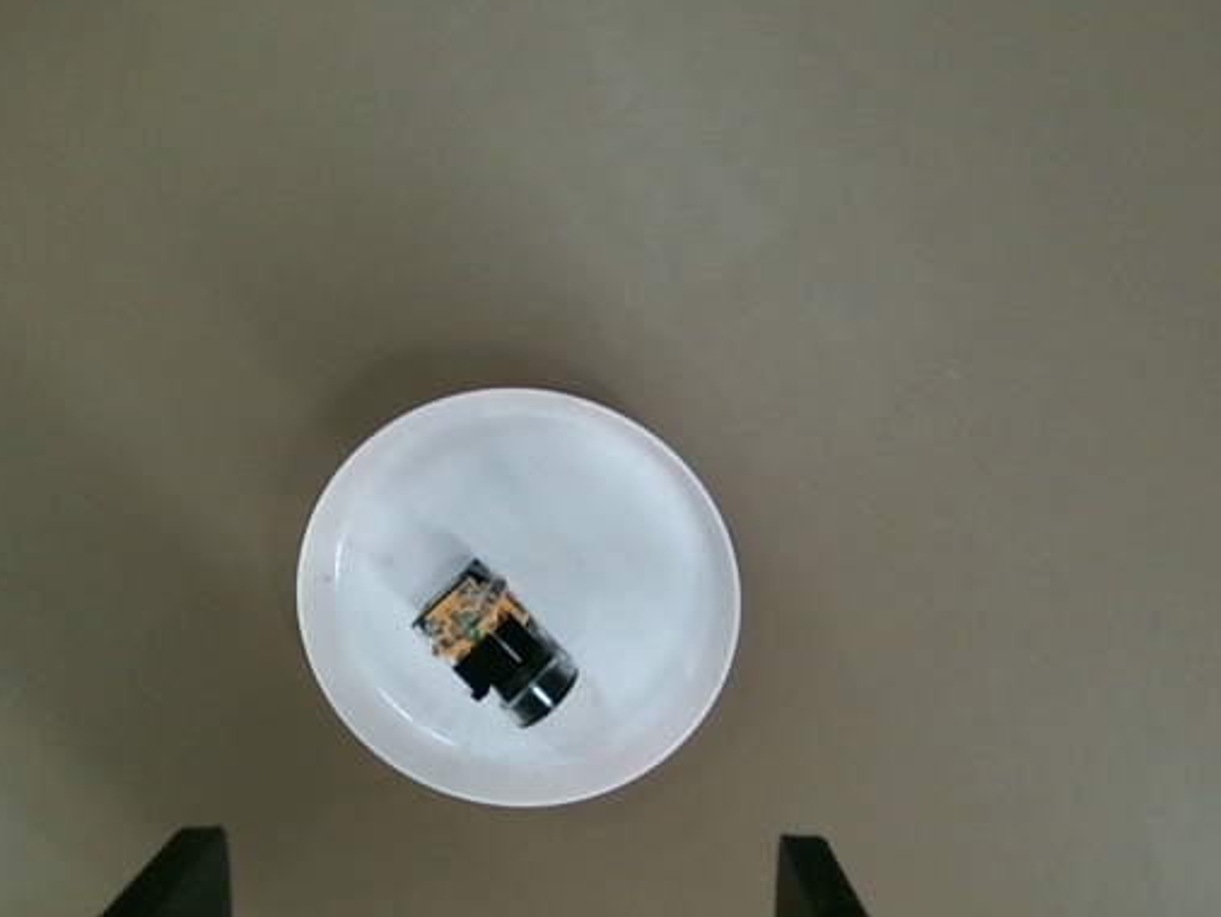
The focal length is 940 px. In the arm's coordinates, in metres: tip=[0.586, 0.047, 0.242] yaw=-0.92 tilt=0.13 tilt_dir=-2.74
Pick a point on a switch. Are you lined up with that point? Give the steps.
Switch: at (503, 638)
Where the gripper would land: (559, 525)
Gap right in the picture ~ -0.022 m
Gap up in the picture ~ -0.041 m
Picture right, in the arm's axes = (cos(yaw), sin(yaw)) = (cos(-0.92), sin(-0.92)) = (0.606, -0.796)
Picture up, in the arm's axes = (-sin(yaw), cos(yaw)) = (0.796, 0.606)
Move = gap right * picture right + gap up * picture up = -0.022 * (0.606, -0.796) + (-0.041) * (0.796, 0.606) = (-0.046, -0.007) m
Goal = tip + move = (0.586, 0.047) + (-0.046, -0.007) = (0.540, 0.040) m
Length of the move = sqrt((-0.046)**2 + (-0.007)**2) = 0.047 m
Lined up (within 0.02 m)? 0.047 >= 0.02, so no
